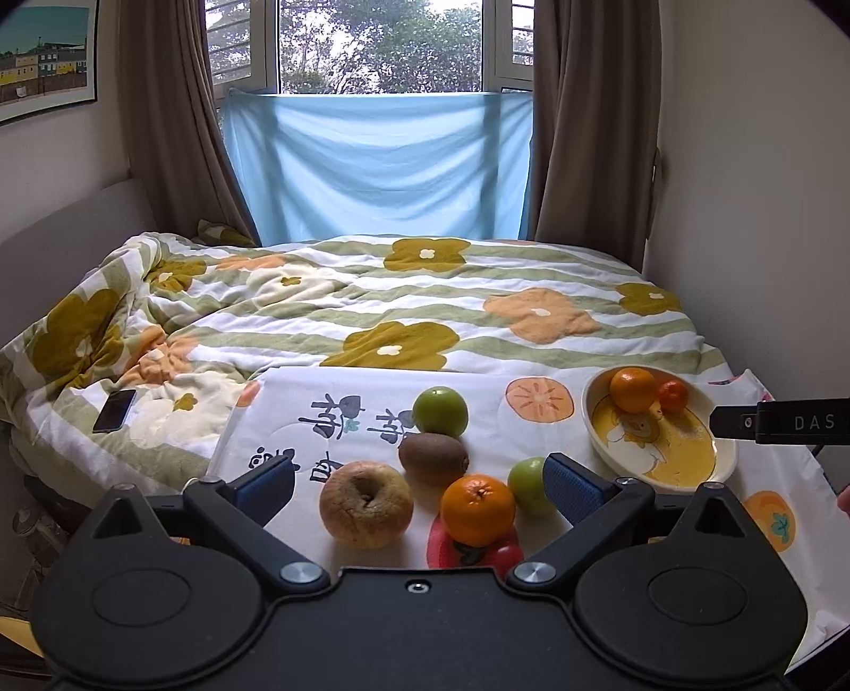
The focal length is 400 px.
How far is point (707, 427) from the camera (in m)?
0.39
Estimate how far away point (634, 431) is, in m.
0.40
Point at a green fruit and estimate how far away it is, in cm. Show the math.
Position in the image: (441, 411)
Edge pixels: (413, 406), (468, 415)
Apparent size = √((468 − 413)² + (415 − 406)²) = 56 px
True size ≈ 5.5 cm
Depth = focal length × true size ÷ apparent size = 400 × 5.5 ÷ 56 = 39.3 cm
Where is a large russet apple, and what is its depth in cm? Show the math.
Position in the image: (364, 500)
Edge pixels: (321, 492), (412, 517)
Apparent size = √((412 − 321)² + (517 − 492)²) = 94 px
True size ≈ 7.1 cm
Depth = focal length × true size ÷ apparent size = 400 × 7.1 ÷ 94 = 30.2 cm
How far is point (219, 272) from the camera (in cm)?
113.9
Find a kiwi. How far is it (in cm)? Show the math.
Position in the image: (435, 459)
Edge pixels: (398, 450), (467, 467)
Apparent size = √((467 − 398)² + (467 − 450)²) = 71 px
True size ≈ 6.5 cm
Depth = focal length × true size ÷ apparent size = 400 × 6.5 ÷ 71 = 36.6 cm
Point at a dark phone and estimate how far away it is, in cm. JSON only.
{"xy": [119, 402], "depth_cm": 71.0}
